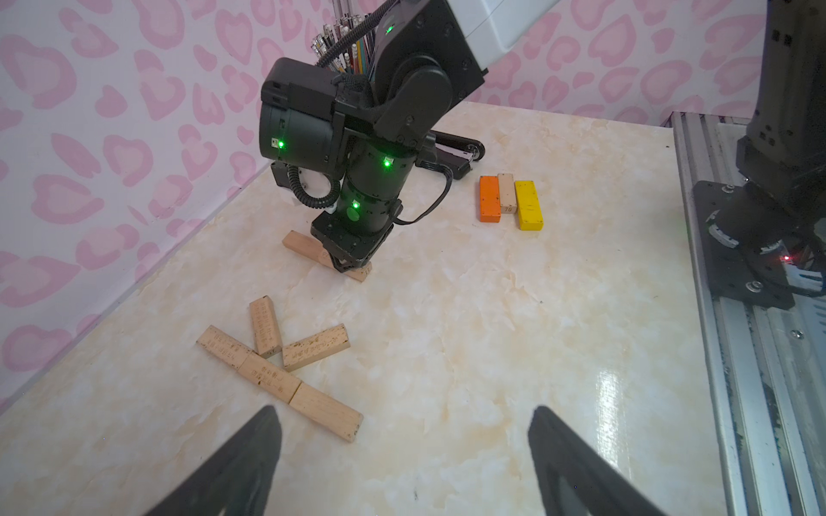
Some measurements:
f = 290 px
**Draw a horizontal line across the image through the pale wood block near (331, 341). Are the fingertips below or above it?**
In the image, the fingertips are below the pale wood block near (331, 341).

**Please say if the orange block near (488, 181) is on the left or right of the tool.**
Right, no doubt.

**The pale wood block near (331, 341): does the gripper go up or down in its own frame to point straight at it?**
Go down.

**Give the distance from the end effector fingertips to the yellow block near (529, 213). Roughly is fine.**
Looks like 39 centimetres.

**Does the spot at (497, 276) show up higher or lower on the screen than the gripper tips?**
The spot at (497, 276) is higher in the photo.

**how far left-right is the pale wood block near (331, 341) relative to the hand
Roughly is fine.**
Approximately 9 centimetres to the left.

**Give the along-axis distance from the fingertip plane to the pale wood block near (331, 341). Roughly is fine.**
20 centimetres more.

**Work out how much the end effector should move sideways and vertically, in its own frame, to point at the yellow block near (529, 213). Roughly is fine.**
It's 18 centimetres to the right and 5 centimetres down in the gripper's frame.

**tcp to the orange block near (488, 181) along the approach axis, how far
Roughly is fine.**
Close to 41 centimetres.

